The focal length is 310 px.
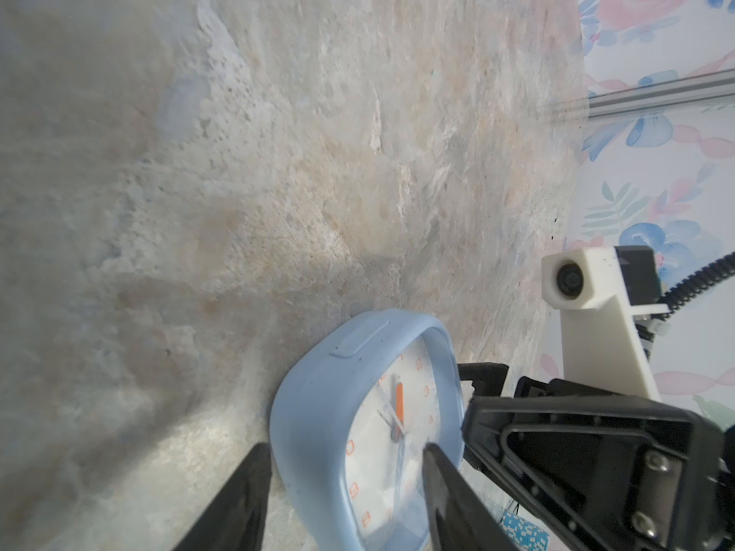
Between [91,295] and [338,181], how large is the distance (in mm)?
96

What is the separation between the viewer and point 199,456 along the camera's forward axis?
0.334ft

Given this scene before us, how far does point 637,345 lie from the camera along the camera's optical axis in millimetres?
166

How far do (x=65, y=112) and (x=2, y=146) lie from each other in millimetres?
14

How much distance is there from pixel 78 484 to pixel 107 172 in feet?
0.26

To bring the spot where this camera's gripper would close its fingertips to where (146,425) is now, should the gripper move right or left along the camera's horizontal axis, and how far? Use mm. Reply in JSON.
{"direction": "left", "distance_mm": 61}

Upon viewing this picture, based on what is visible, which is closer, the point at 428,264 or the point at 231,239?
the point at 231,239

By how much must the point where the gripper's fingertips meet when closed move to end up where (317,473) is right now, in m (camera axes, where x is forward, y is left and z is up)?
(0.004, 0.010, -0.008)

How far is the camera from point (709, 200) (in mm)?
562

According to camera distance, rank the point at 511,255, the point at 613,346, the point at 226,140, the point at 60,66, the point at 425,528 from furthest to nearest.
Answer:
the point at 511,255, the point at 613,346, the point at 425,528, the point at 226,140, the point at 60,66

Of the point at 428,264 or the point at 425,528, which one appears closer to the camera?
the point at 425,528

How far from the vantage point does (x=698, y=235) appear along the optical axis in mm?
563

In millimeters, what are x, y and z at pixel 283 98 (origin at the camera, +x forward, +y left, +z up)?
(110, 31, 60)

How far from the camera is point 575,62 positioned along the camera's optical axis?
47.8 cm

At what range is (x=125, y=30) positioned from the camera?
2.91 inches

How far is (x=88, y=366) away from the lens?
76mm

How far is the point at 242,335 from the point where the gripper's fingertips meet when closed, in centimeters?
5.3

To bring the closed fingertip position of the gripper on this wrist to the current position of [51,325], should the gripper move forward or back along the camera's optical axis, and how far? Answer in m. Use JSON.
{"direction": "back", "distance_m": 0.025}

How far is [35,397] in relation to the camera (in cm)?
6.8

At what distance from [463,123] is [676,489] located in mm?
207

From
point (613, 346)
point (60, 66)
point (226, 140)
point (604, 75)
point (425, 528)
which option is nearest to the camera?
point (60, 66)

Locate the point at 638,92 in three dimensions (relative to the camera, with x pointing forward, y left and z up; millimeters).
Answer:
(615, -504, 320)

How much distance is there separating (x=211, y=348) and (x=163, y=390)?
1.7 centimetres

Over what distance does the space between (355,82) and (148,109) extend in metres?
0.09

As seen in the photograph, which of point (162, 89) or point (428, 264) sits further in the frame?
point (428, 264)

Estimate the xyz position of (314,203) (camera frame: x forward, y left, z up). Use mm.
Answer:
(128, 22, 28)

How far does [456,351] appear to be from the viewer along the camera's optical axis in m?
0.28
